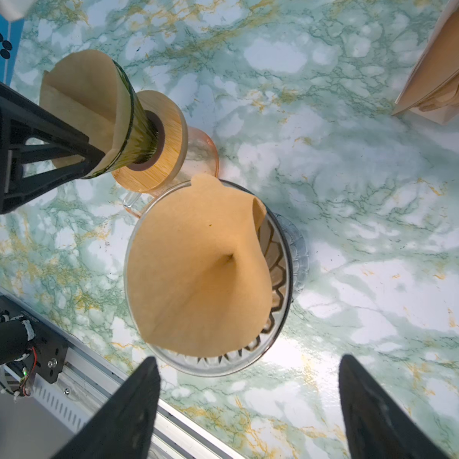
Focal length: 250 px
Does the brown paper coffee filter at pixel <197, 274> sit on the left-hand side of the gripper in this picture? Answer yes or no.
Yes.

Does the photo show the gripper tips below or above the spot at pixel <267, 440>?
Above.

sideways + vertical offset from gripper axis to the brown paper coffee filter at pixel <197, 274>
Left by 36 mm and down by 32 mm.

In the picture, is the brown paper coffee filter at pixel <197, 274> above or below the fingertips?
Above.

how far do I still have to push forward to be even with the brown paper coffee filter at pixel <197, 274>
95 mm.

